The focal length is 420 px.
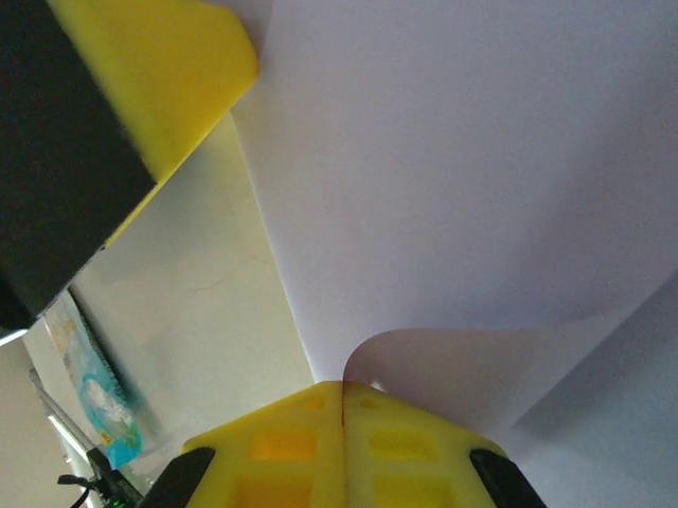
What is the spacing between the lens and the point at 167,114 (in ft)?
0.246

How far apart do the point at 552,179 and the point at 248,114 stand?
0.249ft

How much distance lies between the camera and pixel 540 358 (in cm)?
8.1

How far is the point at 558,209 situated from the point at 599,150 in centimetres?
1.1

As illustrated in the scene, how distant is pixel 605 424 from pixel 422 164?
6.0 cm

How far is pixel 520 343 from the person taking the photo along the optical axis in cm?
8.2

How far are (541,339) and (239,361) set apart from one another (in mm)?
115

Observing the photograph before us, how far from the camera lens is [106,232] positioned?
0.245 feet

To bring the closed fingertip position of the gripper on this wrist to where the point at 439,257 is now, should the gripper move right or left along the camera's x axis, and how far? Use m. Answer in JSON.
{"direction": "right", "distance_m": 0.020}

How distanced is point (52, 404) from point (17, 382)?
0.066m

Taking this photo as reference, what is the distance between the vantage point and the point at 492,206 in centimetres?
7.6

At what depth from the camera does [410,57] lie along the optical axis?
0.251 ft

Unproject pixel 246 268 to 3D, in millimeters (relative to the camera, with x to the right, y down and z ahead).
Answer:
(-29, 5, 135)

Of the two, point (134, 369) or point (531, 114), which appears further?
point (134, 369)

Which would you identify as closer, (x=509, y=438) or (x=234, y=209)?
(x=509, y=438)

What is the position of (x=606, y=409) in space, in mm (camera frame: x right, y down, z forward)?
(50, 29, 76)

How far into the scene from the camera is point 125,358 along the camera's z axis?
0.256 meters

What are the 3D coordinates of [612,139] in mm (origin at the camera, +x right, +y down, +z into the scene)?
(41, -17, 61)

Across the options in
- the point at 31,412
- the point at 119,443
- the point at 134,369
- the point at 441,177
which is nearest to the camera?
the point at 441,177

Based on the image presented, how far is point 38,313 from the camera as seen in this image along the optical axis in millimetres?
75

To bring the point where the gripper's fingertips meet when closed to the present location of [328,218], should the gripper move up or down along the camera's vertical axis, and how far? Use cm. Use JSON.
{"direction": "up", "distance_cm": 4.2}

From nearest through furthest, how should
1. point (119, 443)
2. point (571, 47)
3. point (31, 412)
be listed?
1. point (571, 47)
2. point (119, 443)
3. point (31, 412)

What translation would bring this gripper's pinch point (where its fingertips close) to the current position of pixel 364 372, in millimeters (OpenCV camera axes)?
(6, -1, 22)

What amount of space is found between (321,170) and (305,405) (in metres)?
0.053

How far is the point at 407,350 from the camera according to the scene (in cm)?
10.2

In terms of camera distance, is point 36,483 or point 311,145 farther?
point 36,483

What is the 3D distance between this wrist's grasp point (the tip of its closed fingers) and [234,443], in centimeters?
3.4
